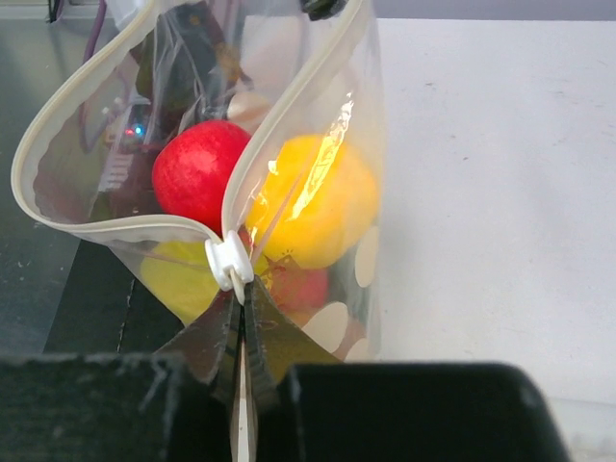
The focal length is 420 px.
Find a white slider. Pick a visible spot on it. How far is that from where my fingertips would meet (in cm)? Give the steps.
Where the fingertips would meet: pixel (243, 284), depth: about 14.9 cm
White slider: pixel (228, 262), depth: about 12.3 cm
Forward = object depth - fingertip depth = 12.3 - 14.9 = -2.6 cm
Right of the fingertips: about -0.4 cm
Down from the fingertips: about -1.0 cm
Total distance = sqrt(forward^2 + right^2 + down^2) = sqrt((-2.6)^2 + (-0.4)^2 + (-1.0)^2) = 2.8 cm
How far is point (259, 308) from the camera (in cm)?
10.7
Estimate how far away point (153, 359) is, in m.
0.034
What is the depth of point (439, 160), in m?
0.467
